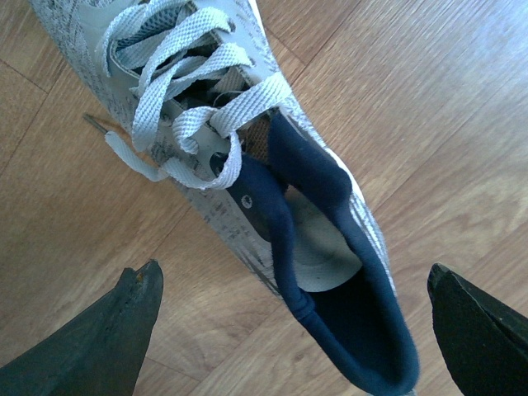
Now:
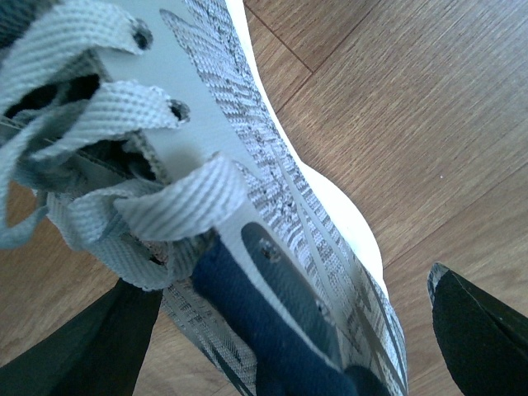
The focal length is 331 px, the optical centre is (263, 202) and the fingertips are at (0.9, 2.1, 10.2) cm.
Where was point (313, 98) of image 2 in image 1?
[307, 84]
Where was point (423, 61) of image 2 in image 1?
[380, 55]
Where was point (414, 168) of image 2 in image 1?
[382, 134]
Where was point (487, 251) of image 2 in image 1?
[444, 199]
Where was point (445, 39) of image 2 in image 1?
[393, 40]
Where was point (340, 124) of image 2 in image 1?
[327, 102]
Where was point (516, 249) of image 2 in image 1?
[465, 196]
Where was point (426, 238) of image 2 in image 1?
[397, 190]
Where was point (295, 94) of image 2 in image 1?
[295, 81]
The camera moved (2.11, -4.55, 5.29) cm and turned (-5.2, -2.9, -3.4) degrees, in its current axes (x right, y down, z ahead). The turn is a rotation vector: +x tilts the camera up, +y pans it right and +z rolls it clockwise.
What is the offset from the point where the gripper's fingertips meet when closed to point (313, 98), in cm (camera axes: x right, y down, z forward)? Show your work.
In image 1: (307, 84)
Lens distortion: small
Corrected for the turn = (307, 84) rotated by (5.2, 2.9, 3.4) degrees = (334, 51)
Disparity in y = 51 - 98 = -47 px
Pixels from centre = 51 - 202 = -151 px
Depth = (focal length * move down - pixels from centre * move ahead) / disparity = (331 * (-4.55) - (-151) * 5.29) / (-47) = (-1506.05 - (-798.79)) / (-47) = -707.26 / (-47) = 15.0 cm
Right of the camera = (x - centre x) * depth / focal length = (313 - 263) * 15.0 / 331 = 2.3 cm
Down from the camera = (y - centre y) * depth / focal length = (98 - 202) * 15.0 / 331 = -4.7 cm
Offset = (right, down, depth) - fingertips = (2.3, -4.7, 15.0) - (0.9, 2.1, 10.2) = (1.4, -6.8, 4.8) cm
Between the fingers? no
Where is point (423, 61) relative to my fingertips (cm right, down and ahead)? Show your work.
In image 1: (380, 55)
Lens distortion: small
Corrected for the turn = (380, 55) rotated by (5.2, 2.9, 3.4) degrees = (415, 22)
Disparity in y = 22 - 61 = -39 px
Pixels from centre = 22 - 202 = -180 px
Depth = (focal length * move down - pixels from centre * move ahead) / disparity = (331 * (-4.55) - (-180) * 5.29) / (-39) = (-1506.05 - (-952.2)) / (-39) = -553.85 / (-39) = 14.2 cm
Right of the camera = (x - centre x) * depth / focal length = (423 - 263) * 14.2 / 331 = 6.9 cm
Down from the camera = (y - centre y) * depth / focal length = (61 - 202) * 14.2 / 331 = -6.0 cm
Offset = (right, down, depth) - fingertips = (6.9, -6.0, 14.2) - (0.9, 2.1, 10.2) = (6.0, -8.1, 4.0) cm
Between the fingers? no
